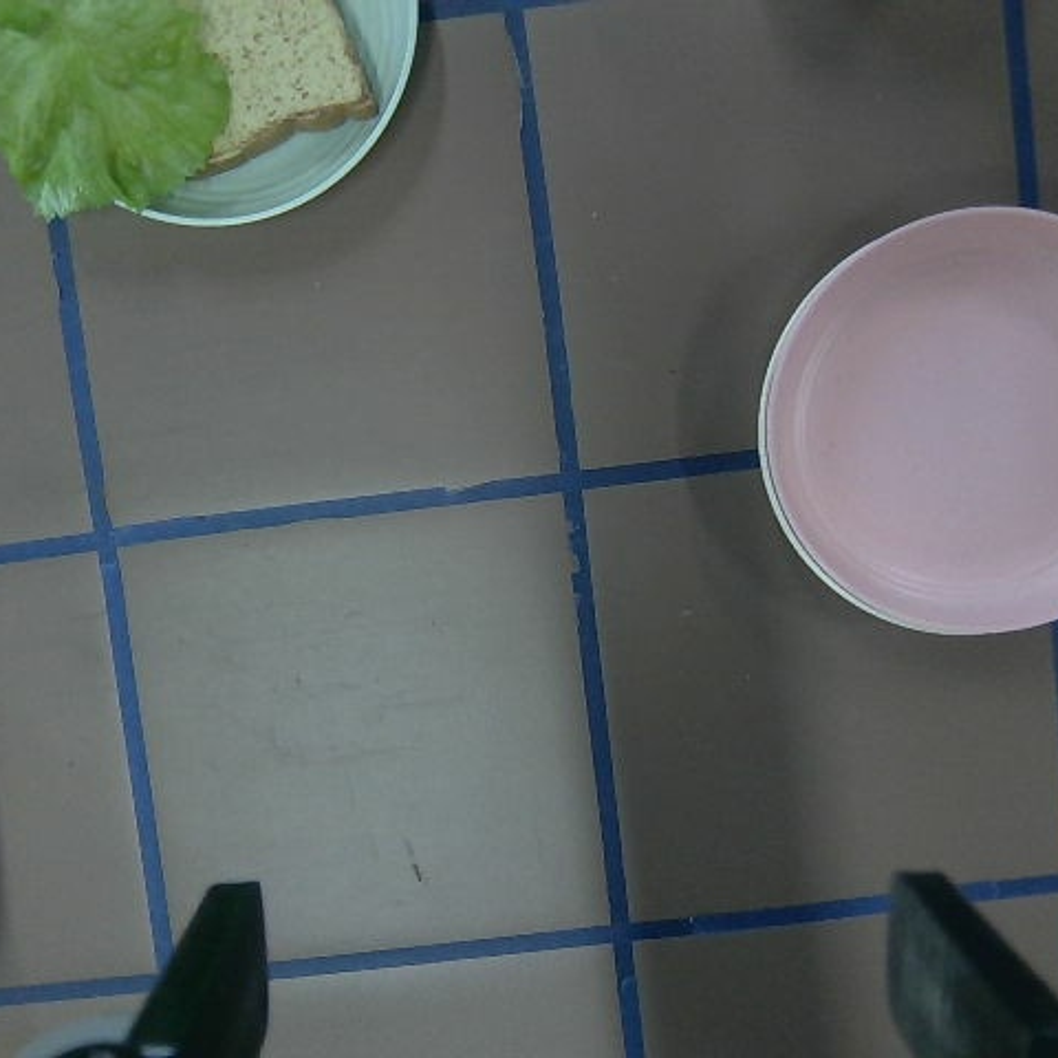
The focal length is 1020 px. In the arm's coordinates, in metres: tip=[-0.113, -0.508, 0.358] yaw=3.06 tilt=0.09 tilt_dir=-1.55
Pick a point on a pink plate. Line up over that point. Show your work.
Pink plate: at (977, 402)
Going straight down, the gripper lands at: (528, 623)
Gap right in the image ~ 0.227 m
Gap up in the image ~ 0.107 m
Image right, in the arm's axes = (cos(yaw), sin(yaw)) = (cos(3.06), sin(3.06)) = (-0.997, 0.082)
Image up, in the arm's axes = (-sin(yaw), cos(yaw)) = (-0.082, -0.997)
Move = gap right * image right + gap up * image up = 0.227 * (-0.997, 0.082) + 0.107 * (-0.082, -0.997) = (-0.235, -0.088) m
New position = tip + move = (-0.113, -0.508) + (-0.235, -0.088) = (-0.348, -0.596) m
Distance to move = sqrt((-0.235)**2 + (-0.088)**2) = 0.251 m
Lined up to begin with (within 0.02 m)? 0.251 >= 0.02, so no
